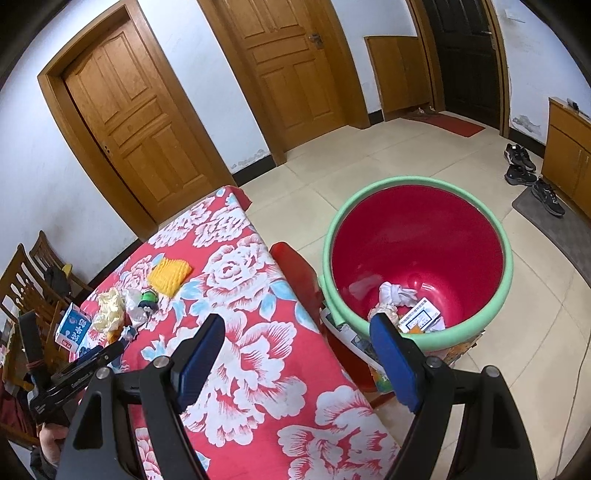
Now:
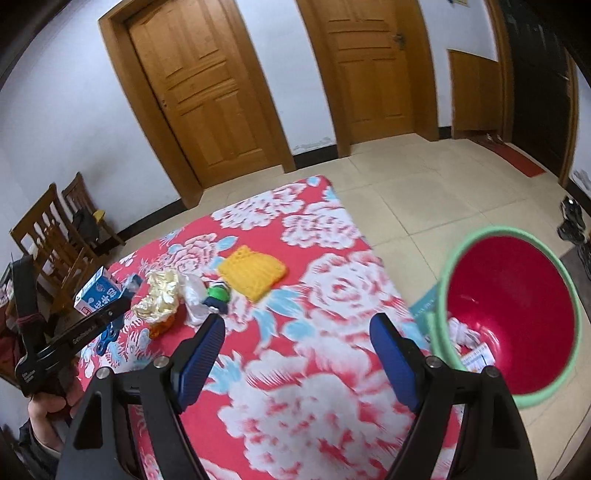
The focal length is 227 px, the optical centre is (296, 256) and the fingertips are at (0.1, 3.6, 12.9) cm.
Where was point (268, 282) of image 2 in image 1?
[178, 279]
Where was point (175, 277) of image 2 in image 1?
[116, 293]
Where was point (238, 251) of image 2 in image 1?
[161, 263]
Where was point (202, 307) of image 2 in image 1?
[138, 310]
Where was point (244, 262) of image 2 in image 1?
[163, 270]
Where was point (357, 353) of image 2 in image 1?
[237, 314]
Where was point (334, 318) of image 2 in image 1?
[222, 292]
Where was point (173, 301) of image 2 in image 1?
[117, 310]
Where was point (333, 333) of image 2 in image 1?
[221, 303]
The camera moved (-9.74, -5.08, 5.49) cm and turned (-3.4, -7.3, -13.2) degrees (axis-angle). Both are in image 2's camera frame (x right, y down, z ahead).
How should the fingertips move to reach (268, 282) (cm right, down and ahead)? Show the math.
Match in image 1: (178, 279)
Lens distortion: too large to triangulate
Depth ≈ 25.8 cm
Right of the camera = (x - centre x) × depth / focal length = (268 - 296) × 25.8 / 227 = -3.2 cm
Down from the camera = (y - centre y) × depth / focal length = (282 - 256) × 25.8 / 227 = 3.0 cm
From the fingertips = (right, down, depth) - fingertips = (-3.2, 3.0, 25.8) - (0.1, 3.6, 12.9) = (-3.3, -0.6, 12.9) cm
Is that point where the fingertips would close? no
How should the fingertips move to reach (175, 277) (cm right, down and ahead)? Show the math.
Match in image 1: (116, 293)
Lens distortion: too large to triangulate
Depth ≈ 25.7 cm
Right of the camera ≈ -15.3 cm
Down from the camera ≈ 2.6 cm
From the fingertips = (right, down, depth) - fingertips = (-15.3, 2.6, 25.7) - (0.1, 3.6, 12.9) = (-15.4, -1.0, 12.8) cm
Is that point where the fingertips would close? no
